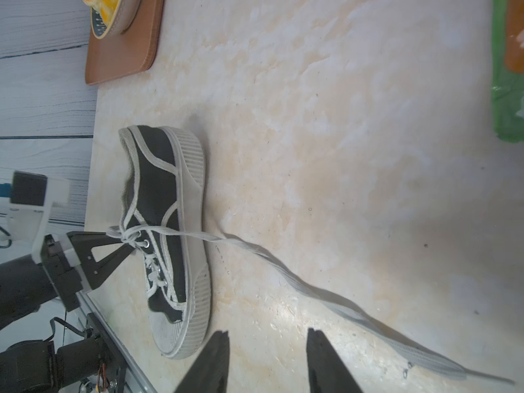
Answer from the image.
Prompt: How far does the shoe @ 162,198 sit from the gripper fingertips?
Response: 18.2 cm.

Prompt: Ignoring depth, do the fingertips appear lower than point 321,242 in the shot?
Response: Yes.

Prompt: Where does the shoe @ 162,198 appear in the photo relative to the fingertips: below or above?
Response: Above.

